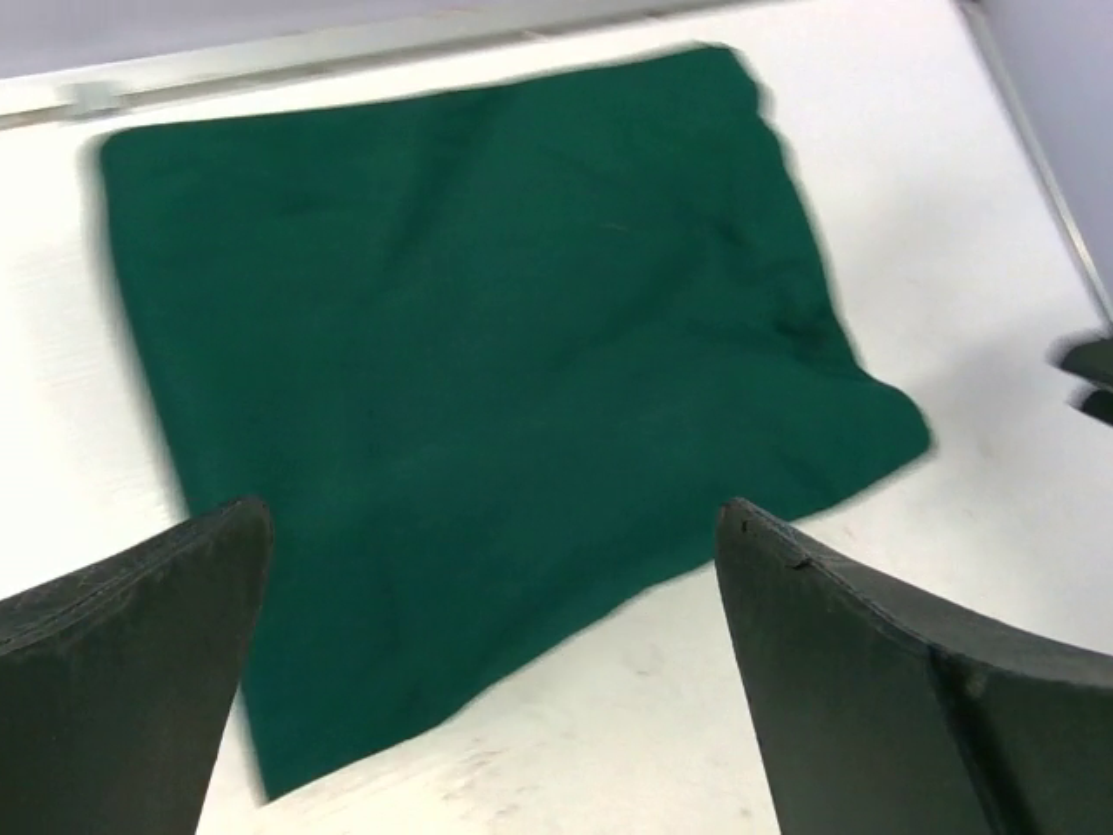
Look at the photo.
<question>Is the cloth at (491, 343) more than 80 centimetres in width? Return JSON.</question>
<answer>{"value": false}</answer>
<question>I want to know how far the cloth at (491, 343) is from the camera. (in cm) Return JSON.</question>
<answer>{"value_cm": 39.5}</answer>
